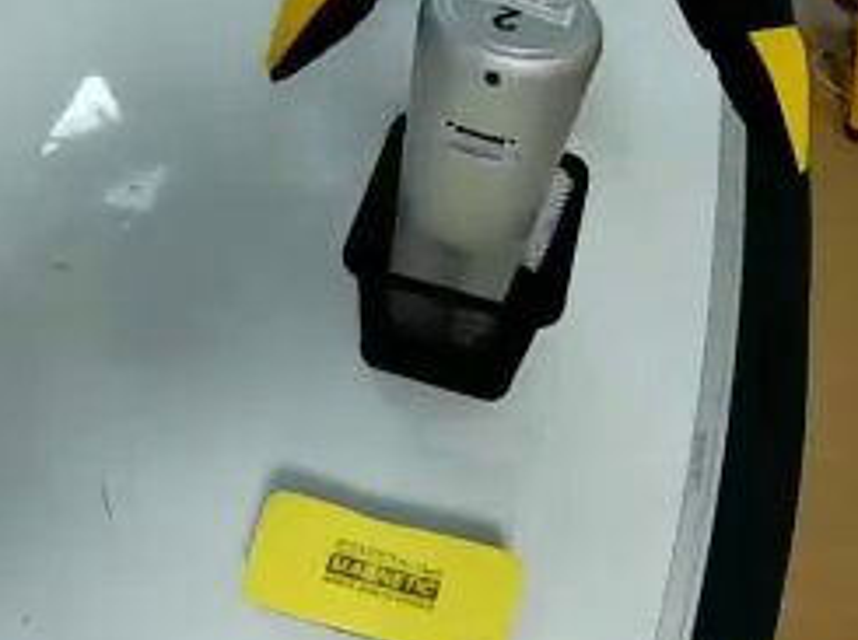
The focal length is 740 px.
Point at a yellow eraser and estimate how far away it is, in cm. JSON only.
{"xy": [407, 585], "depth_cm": 28.5}
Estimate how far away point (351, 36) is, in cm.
42.1
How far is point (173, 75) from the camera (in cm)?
40.7
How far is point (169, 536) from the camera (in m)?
0.315
